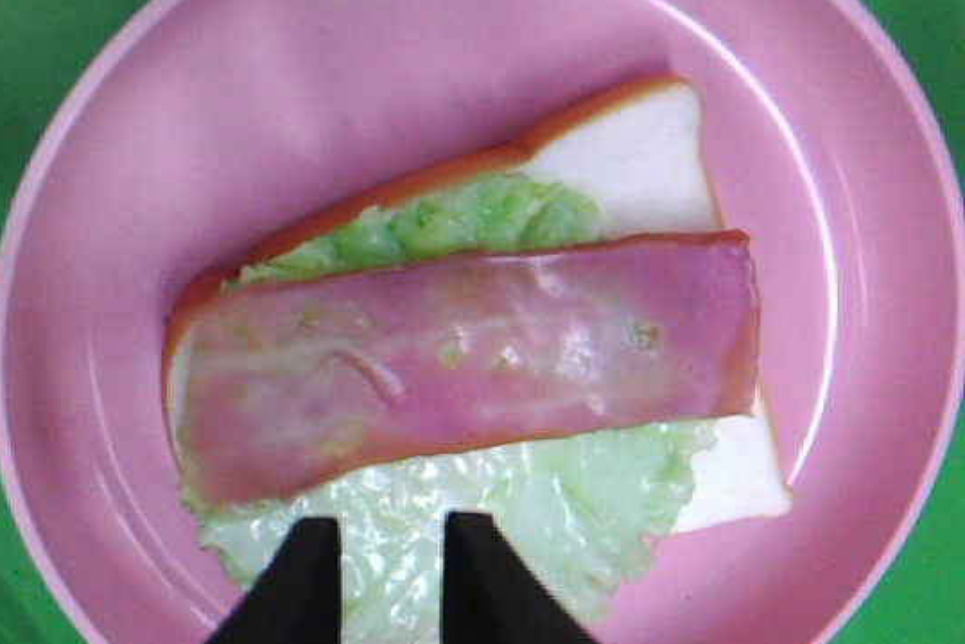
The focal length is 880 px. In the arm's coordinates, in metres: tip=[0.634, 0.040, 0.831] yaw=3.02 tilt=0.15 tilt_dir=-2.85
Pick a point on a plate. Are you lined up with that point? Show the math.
Plate: pixel (357, 79)
Spot straight below the gripper: (338, 403)
Offset right in the image ≈ 0.006 m
Offset up in the image ≈ 0.064 m
Image right, in the arm's axes = (cos(yaw), sin(yaw)) = (cos(3.02), sin(3.02)) = (-0.993, 0.121)
Image up, in the arm's axes = (-sin(yaw), cos(yaw)) = (-0.121, -0.993)
Move = offset right * image right + offset up * image up = 0.006 * (-0.993, 0.121) + 0.064 * (-0.121, -0.993) = (-0.014, -0.063) m
Goal = tip + move = (0.634, 0.040) + (-0.014, -0.063) = (0.620, -0.023) m
Length of the move = sqrt((-0.014)^2 + (-0.063)^2) = 0.065 m
Lined up (within 0.02 m)? 0.065 >= 0.02, so no
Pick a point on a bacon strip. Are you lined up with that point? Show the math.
Bacon strip: pixel (472, 366)
Spot straight below the gripper: (338, 403)
Offset right in the image ≈ 0.028 m
Offset up in the image ≈ 0.007 m
Image right, in the arm's axes = (cos(yaw), sin(yaw)) = (cos(3.02), sin(3.02)) = (-0.993, 0.121)
Image up, in the arm's axes = (-sin(yaw), cos(yaw)) = (-0.121, -0.993)
Move = offset right * image right + offset up * image up = 0.028 * (-0.993, 0.121) + 0.007 * (-0.121, -0.993) = (-0.029, -0.004) m
Goal = tip + move = (0.634, 0.040) + (-0.029, -0.004) = (0.605, 0.036) m
Length of the move = sqrt((-0.029)^2 + (-0.004)^2) = 0.029 m
Lined up (within 0.02 m)? 0.029 >= 0.02, so no
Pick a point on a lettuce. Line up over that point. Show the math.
Lettuce: pixel (535, 501)
Spot straight below the gripper: (338, 403)
Offset right in the image ≈ 0.045 m
Offset up in the image ≈ -0.026 m
Image right, in the arm's axes = (cos(yaw), sin(yaw)) = (cos(3.02), sin(3.02)) = (-0.993, 0.121)
Image up, in the arm's axes = (-sin(yaw), cos(yaw)) = (-0.121, -0.993)
Move = offset right * image right + offset up * image up = 0.045 * (-0.993, 0.121) + (-0.026) * (-0.121, -0.993) = (-0.042, 0.031) m
Goal = tip + move = (0.634, 0.040) + (-0.042, 0.031) = (0.592, 0.071) m
Length of the move = sqrt((-0.042)^2 + 0.031^2) = 0.052 m
Lined up before moving (within 0.02 m)? 0.052 >= 0.02, so no
